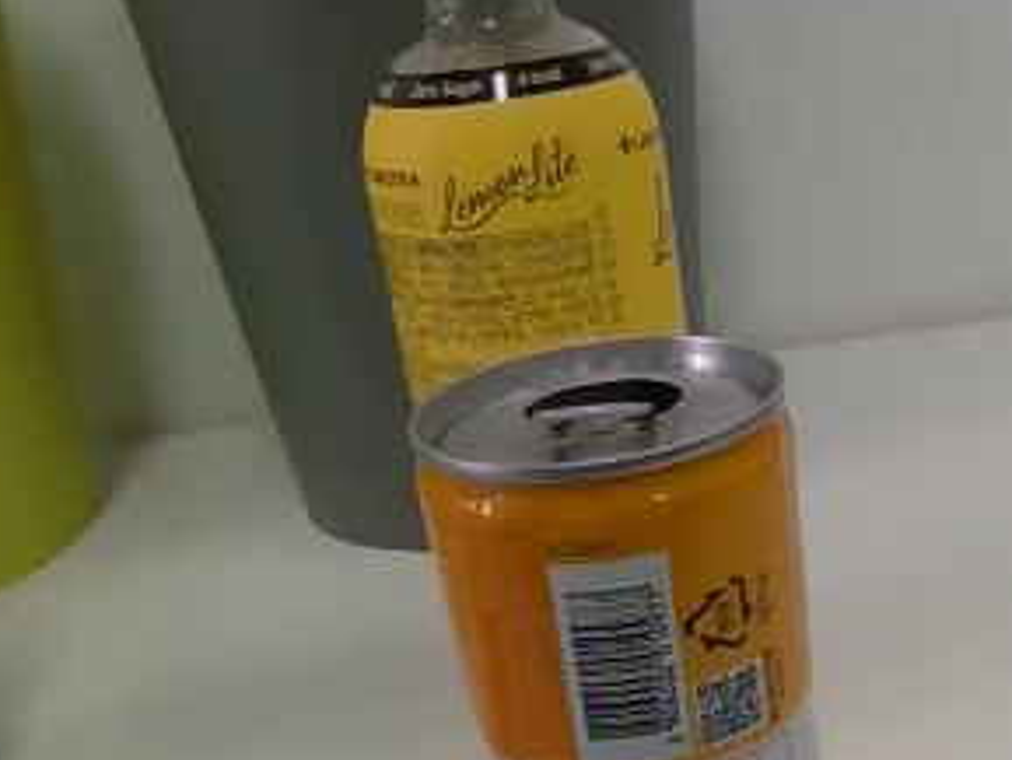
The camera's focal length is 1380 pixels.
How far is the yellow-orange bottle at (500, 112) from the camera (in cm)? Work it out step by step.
Real size ≈ 5.7 cm
Opposite edges: (367, 141), (641, 83)
Apparent size = √((641 - 367)² + (141 - 83)²) = 280 px
Distance = focal length × real size / apparent size = 1380 × 5.7 / 280 = 28.1 cm
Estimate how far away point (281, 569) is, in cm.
47.9
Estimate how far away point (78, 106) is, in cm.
56.9
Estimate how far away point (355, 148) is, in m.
0.407
